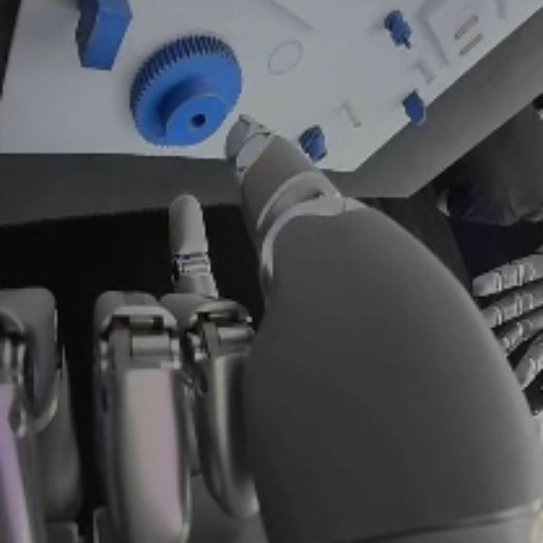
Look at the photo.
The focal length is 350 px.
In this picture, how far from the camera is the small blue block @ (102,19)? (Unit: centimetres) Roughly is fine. About 9cm.
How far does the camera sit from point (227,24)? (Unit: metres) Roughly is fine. About 0.15m.
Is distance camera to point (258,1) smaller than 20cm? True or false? True.
